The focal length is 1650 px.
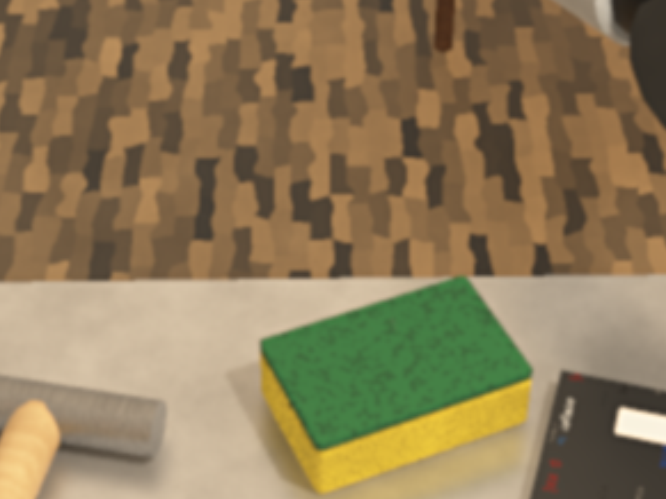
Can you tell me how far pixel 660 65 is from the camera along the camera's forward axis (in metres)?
0.755

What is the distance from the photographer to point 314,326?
774 mm

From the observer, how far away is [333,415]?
73.4 centimetres

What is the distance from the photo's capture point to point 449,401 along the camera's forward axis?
29.16 inches

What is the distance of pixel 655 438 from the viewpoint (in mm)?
752

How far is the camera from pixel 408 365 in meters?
0.756

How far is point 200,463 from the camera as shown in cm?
76.1
